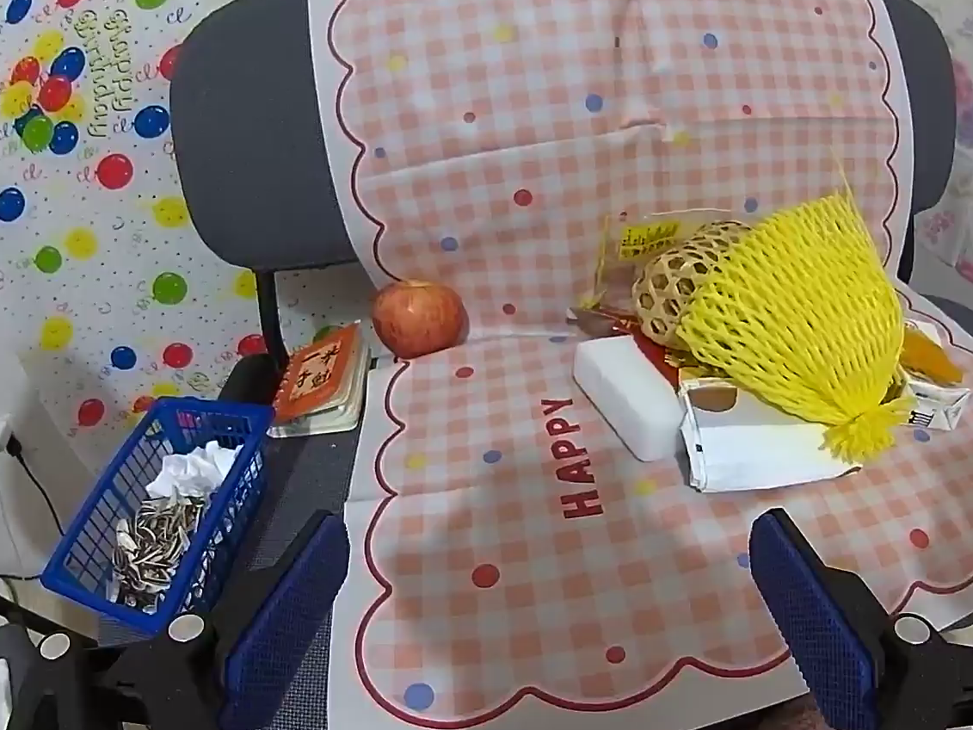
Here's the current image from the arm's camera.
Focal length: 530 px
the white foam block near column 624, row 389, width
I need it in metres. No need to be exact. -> 0.05 metres
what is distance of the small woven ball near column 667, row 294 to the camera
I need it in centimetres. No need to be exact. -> 34 centimetres
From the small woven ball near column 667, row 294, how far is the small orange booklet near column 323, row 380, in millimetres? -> 267 millimetres
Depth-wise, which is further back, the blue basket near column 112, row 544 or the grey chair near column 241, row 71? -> the grey chair
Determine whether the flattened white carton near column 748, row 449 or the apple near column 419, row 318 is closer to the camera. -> the flattened white carton
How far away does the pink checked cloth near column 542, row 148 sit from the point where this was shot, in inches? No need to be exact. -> 16 inches
